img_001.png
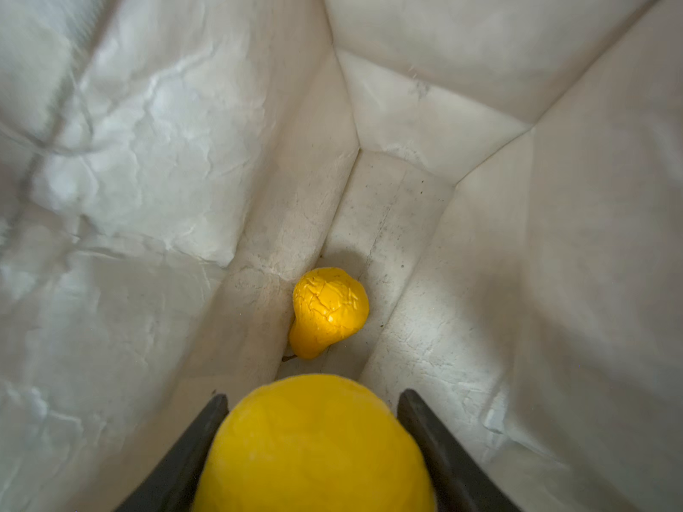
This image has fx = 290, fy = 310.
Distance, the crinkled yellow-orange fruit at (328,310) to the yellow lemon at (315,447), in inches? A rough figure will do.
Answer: about 7 in
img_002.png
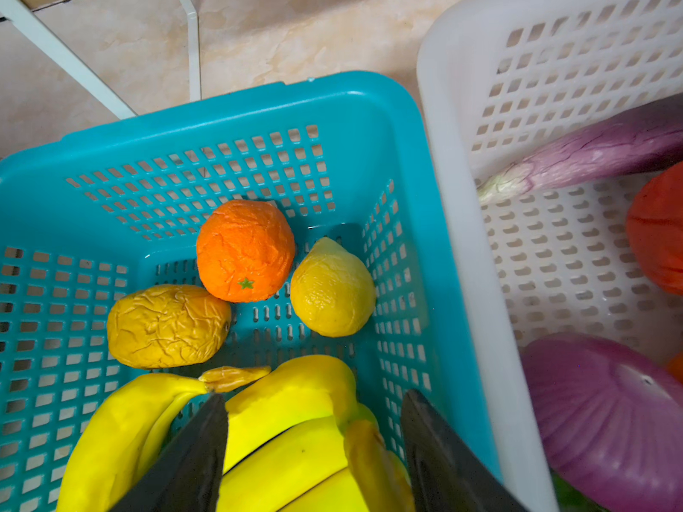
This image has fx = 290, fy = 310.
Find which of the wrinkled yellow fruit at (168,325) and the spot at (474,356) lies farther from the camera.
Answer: the wrinkled yellow fruit at (168,325)
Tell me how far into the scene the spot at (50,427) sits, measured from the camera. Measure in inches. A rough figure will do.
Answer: about 7 in
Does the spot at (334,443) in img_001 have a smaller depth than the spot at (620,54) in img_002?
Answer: yep
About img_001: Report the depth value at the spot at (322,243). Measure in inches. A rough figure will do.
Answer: about 12 in
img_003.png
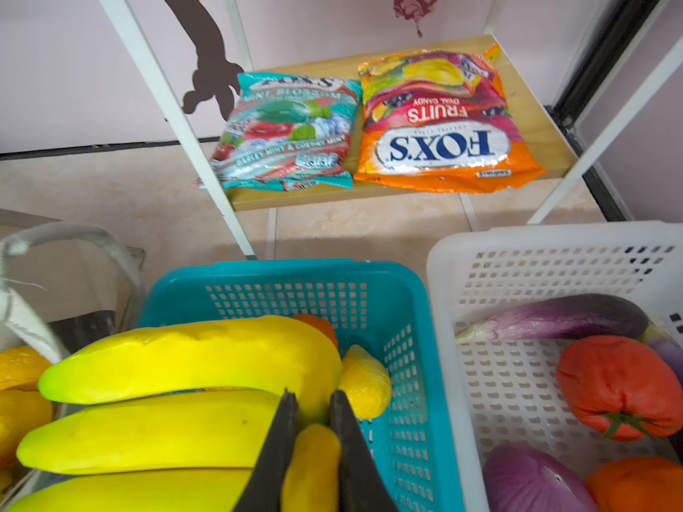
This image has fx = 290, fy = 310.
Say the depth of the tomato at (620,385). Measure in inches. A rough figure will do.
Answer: about 10 in
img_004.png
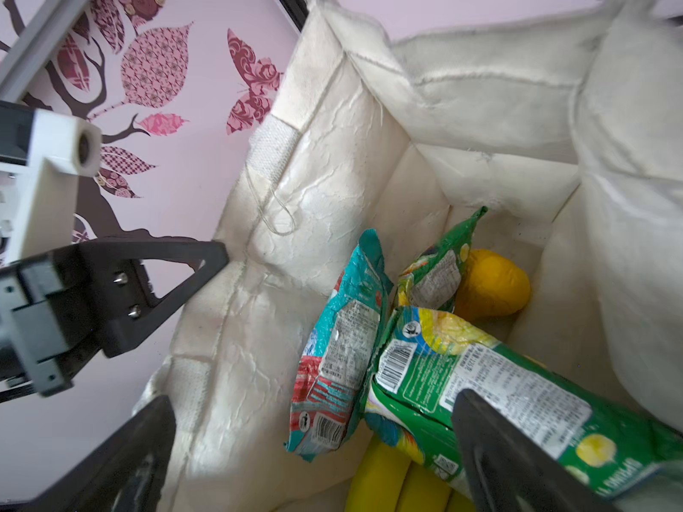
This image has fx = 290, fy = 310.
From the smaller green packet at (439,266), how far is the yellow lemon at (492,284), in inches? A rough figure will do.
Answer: about 3 in
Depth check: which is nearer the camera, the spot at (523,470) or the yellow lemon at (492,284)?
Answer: the spot at (523,470)
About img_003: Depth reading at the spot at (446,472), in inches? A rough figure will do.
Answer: about 8 in
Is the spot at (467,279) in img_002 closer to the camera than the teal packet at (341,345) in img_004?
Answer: yep
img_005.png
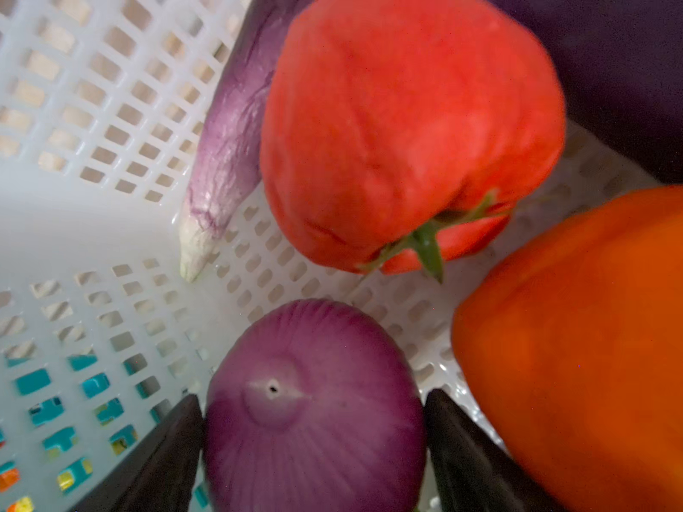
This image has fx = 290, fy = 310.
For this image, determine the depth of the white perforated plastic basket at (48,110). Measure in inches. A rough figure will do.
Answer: about 4 in
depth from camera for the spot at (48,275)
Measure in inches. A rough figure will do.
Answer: about 4 in
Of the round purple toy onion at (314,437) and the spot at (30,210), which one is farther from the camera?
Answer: the spot at (30,210)
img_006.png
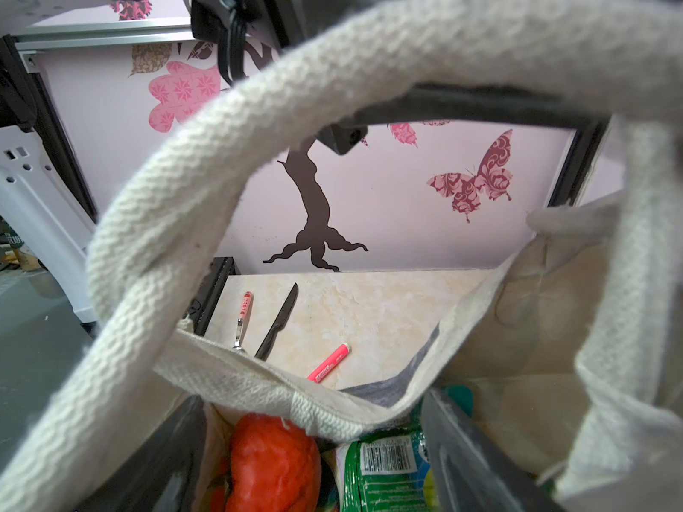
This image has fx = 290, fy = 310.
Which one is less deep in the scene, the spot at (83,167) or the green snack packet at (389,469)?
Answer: the green snack packet at (389,469)
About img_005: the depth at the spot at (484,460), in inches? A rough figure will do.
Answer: about 3 in
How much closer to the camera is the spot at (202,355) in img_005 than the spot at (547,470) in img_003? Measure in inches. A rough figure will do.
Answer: 4 in
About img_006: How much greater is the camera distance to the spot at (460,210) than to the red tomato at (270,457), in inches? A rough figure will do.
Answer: about 18 in
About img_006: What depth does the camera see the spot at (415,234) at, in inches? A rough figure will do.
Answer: about 27 in
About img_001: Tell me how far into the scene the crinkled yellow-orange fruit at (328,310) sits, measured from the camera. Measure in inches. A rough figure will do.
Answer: about 9 in
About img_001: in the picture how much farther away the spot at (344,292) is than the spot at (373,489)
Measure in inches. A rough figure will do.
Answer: about 7 in
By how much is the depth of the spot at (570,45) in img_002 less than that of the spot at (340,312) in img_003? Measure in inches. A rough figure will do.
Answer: 6 in
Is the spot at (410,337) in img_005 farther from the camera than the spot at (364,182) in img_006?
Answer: nope
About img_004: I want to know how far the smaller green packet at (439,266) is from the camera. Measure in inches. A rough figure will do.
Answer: about 10 in
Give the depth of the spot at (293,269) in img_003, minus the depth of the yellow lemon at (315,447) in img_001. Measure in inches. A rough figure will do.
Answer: 8 in
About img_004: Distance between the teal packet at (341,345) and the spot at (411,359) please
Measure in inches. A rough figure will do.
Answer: about 2 in
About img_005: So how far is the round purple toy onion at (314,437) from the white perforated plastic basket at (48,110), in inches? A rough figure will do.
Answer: about 5 in
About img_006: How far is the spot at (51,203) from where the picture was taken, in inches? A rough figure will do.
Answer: about 10 in
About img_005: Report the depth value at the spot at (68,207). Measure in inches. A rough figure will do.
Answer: about 4 in
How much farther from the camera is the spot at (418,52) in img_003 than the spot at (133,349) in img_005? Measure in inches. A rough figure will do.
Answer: 6 in
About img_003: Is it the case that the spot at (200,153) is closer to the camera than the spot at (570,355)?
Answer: yep
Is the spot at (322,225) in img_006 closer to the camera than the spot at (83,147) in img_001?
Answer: nope
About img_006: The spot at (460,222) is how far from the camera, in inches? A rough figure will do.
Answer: about 27 in
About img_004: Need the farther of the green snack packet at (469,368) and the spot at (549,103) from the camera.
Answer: the green snack packet at (469,368)
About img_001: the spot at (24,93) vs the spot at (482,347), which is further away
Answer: the spot at (482,347)
